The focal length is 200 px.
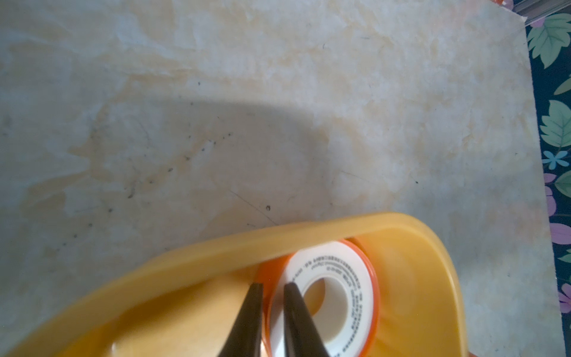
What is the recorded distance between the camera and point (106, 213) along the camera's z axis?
93 millimetres

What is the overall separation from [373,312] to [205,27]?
17.3 cm

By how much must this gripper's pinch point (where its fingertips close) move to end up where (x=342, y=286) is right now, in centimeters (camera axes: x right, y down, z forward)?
(3.2, -0.1, 0.3)

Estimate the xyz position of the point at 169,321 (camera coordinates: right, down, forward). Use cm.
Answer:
(-5.3, 6.5, 9.8)

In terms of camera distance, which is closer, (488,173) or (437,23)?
(437,23)

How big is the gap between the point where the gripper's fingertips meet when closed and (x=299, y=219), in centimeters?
4.9

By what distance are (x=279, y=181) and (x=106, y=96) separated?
9.8 cm

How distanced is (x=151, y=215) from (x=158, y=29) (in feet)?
0.302

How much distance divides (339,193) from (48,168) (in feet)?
0.522

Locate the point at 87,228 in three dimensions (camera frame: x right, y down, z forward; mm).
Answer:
(-85, 21, 90)

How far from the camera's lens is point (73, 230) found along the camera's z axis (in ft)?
0.288

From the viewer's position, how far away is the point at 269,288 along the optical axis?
8.8 centimetres

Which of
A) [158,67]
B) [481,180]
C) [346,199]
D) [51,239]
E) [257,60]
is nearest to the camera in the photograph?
[51,239]

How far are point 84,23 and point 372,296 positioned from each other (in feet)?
0.614

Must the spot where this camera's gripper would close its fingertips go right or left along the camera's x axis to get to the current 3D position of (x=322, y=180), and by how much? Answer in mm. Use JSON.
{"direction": "right", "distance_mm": 33}

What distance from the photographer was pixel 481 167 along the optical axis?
0.794 ft

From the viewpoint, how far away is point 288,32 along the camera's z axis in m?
0.139

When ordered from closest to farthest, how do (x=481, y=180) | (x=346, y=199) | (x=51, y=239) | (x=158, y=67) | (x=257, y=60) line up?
(x=51, y=239), (x=158, y=67), (x=257, y=60), (x=346, y=199), (x=481, y=180)

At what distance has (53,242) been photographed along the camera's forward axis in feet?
0.279

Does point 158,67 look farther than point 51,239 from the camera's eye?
Yes

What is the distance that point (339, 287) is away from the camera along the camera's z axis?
0.325 feet

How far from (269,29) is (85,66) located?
10.4cm

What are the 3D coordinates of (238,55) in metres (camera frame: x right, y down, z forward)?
(-0.024, -0.072, 0.123)

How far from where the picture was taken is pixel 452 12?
23.4 cm

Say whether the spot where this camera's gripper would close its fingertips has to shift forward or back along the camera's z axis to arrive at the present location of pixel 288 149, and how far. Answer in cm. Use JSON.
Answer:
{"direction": "forward", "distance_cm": 3.9}

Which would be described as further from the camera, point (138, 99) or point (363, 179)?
point (363, 179)

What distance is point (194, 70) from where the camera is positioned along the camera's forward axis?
0.112 metres
